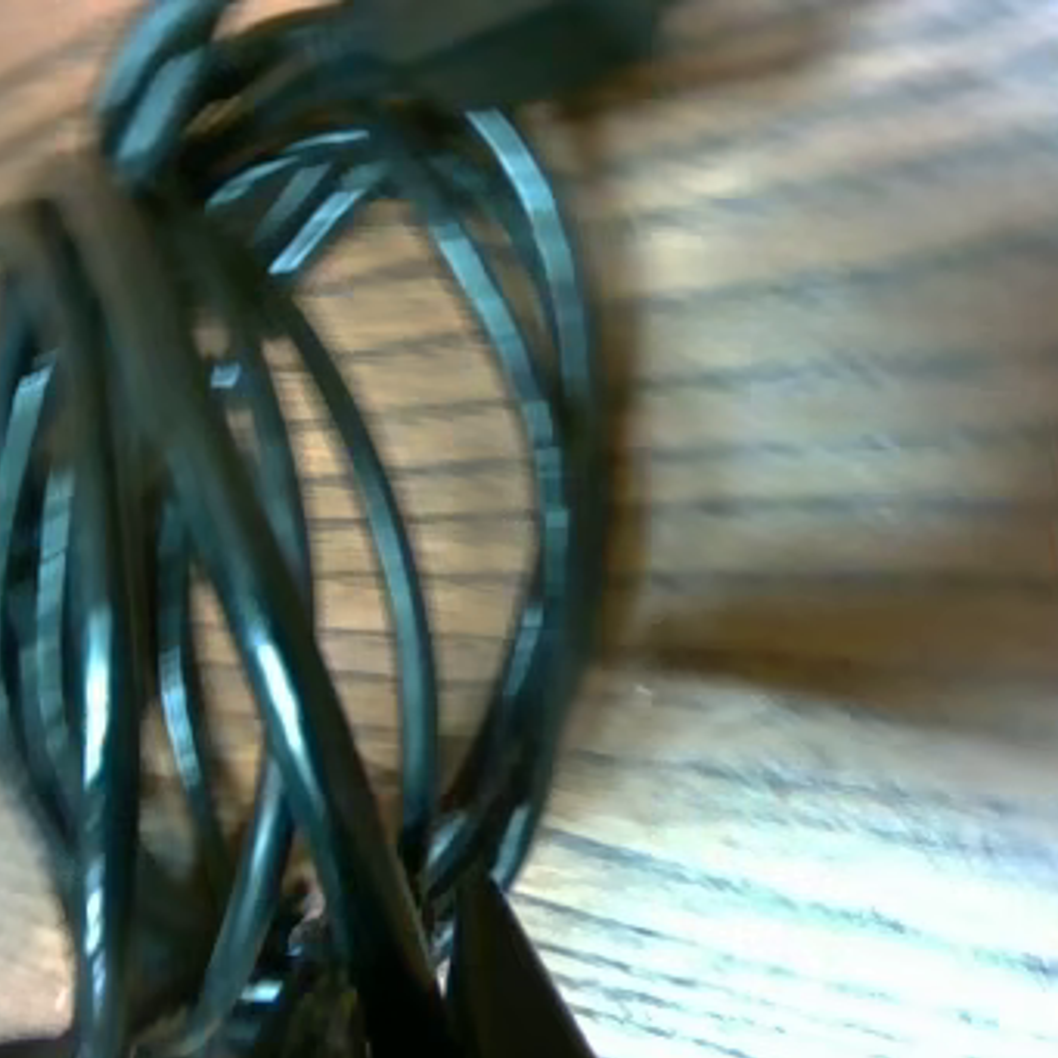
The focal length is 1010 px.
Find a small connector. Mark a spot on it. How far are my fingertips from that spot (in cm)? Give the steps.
Where the fingertips would meet: at (442, 925), depth ≈ 9.5 cm
Small connector: at (476, 51), depth ≈ 10.3 cm
Forward = object depth − fingertip depth = 10.3 − 9.5 = 0.8 cm
Right of the fingertips ≈ 0.3 cm
Down from the fingertips ≈ -8.6 cm
Total distance = √(forward² + right² + down²) = √(0.8² + 0.3² + (-8.6)²) = 8.6 cm
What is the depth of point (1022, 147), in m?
0.09
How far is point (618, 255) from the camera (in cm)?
10.9
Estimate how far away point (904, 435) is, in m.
0.10
